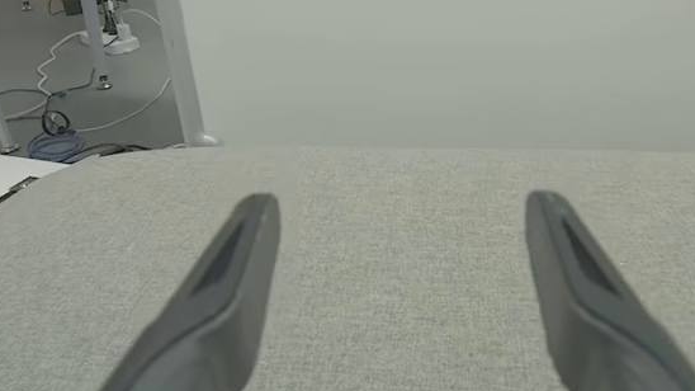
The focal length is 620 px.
From where this photo was taken, how far away is point (x=672, y=50)? Measure in cm. The depth is 62.0 centimetres.
dist point (x=34, y=328) to point (x=587, y=57)? Measure in cm. Estimated: 56.6 centimetres.
Give me the range from the camera to point (x=209, y=356). Measure in cm. About 7.8 centimetres.
So how far away from us is point (x=587, y=57) in this picture? Measure in cm. Around 64.1 centimetres.
